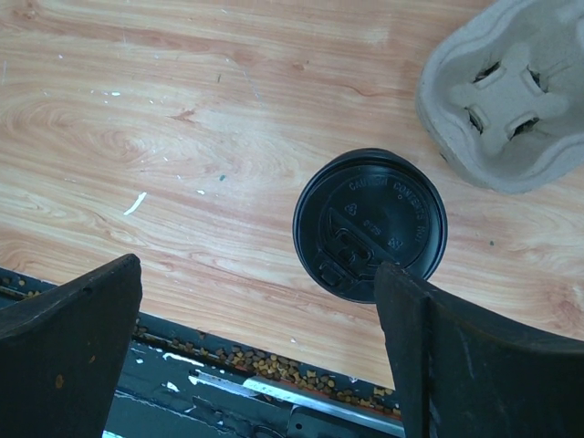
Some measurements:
**Question:** Depth reading at the takeout coffee at (370, 225)? Reply in plain English.
**Answer:** About 8.7 inches.

**Question:** Depth reading at the bench at (118, 137)? Reply in plain English.
**Answer:** About 14.6 inches.

**Question:** Depth reading at the spot at pixel (266, 414)? Reply in plain English.
**Answer:** About 15.3 inches.

**Question:** Depth reading at the spot at pixel (31, 411)? Reply in plain English.
**Answer:** About 3.1 inches.

**Question:** Depth reading at the spot at pixel (108, 288)? Reply in plain English.
**Answer:** About 4.6 inches.

